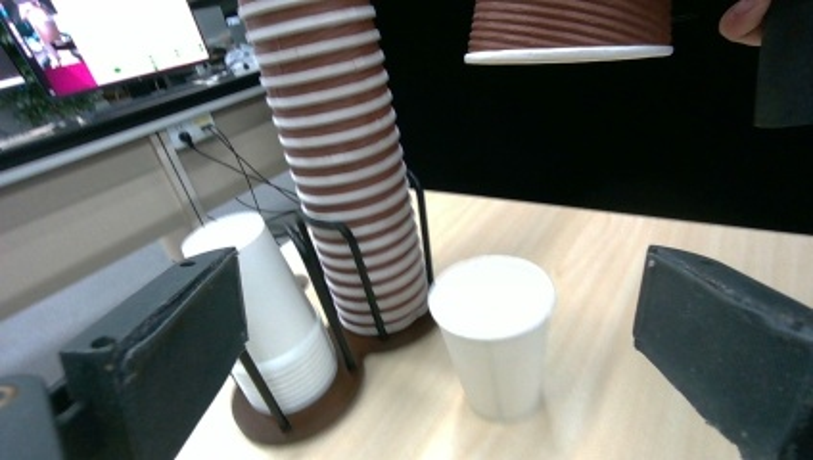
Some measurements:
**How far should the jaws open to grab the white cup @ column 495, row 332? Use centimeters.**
Approximately 5.9 cm.

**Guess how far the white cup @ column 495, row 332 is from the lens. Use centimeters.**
Approximately 22.8 cm.

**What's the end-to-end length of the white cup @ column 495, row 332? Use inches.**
Approximately 4.2 in.

